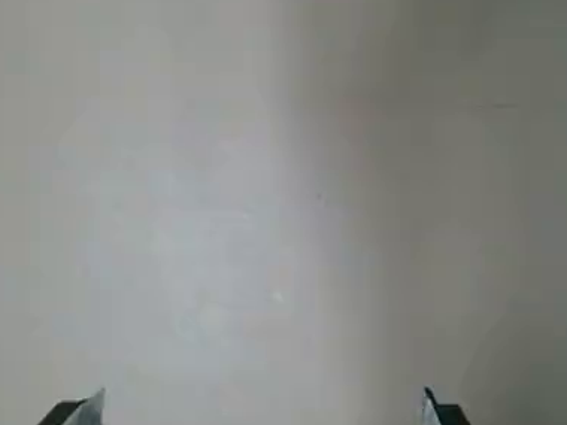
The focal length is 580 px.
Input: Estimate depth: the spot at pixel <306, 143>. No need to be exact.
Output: ~40 centimeters
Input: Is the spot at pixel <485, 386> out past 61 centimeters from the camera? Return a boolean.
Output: false
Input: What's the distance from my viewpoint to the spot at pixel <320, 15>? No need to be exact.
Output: ~38 centimeters
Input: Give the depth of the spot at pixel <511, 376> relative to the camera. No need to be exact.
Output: ~43 centimeters
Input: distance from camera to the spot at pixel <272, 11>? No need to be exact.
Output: ~38 centimeters
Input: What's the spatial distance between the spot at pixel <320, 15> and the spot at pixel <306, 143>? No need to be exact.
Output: ~8 centimeters
